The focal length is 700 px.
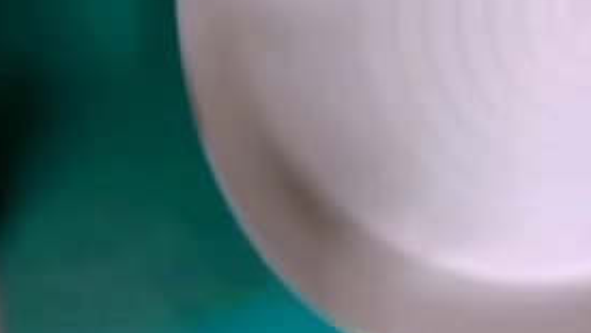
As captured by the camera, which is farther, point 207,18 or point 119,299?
point 119,299

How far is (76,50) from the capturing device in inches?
5.54

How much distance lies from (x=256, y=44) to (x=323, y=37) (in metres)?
0.014

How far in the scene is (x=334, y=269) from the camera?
0.497 ft

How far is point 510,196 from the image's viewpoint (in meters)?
0.163

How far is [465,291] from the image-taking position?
16.8cm

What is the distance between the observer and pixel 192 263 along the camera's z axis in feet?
0.537

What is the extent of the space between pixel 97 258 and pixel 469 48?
0.302ft

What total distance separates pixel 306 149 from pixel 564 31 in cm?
6.3

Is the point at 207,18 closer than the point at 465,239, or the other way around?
the point at 207,18

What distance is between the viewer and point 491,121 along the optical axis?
0.504 feet

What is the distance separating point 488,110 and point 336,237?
4.4cm

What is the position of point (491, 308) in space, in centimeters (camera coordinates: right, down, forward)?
(4.9, 3.5, 16.9)

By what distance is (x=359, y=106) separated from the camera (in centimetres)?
14.6

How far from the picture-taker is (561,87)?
0.502ft

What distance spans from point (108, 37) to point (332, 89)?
0.044 m

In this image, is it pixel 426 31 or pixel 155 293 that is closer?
pixel 426 31

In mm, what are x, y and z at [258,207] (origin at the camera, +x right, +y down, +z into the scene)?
(-7, 8, 139)

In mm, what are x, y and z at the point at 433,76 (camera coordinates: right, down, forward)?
(30, -19, 147)

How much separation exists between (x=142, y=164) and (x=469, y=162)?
71 millimetres

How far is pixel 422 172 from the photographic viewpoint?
156 mm
